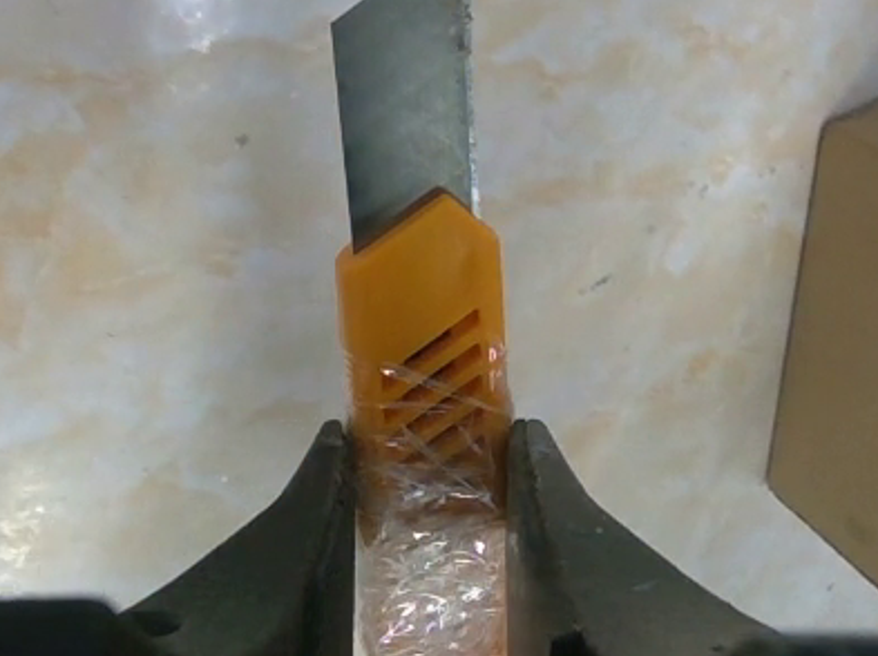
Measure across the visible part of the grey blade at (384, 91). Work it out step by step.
Physical span ≈ 1.7 cm
Edge pixels: (338, 95), (469, 85)
Apparent span = √((469 - 338)² + (95 - 85)²) = 131 px
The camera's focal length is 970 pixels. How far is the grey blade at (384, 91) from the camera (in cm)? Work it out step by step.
Depth = focal length × physical span / apparent span = 970 × 1.7 / 131 = 12.6 cm
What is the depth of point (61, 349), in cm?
19.7
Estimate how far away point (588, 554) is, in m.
0.092
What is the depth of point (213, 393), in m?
0.224
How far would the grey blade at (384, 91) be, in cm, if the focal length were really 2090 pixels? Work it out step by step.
Depth = focal length × physical span / apparent span = 2090 × 1.7 / 131 = 27.1 cm
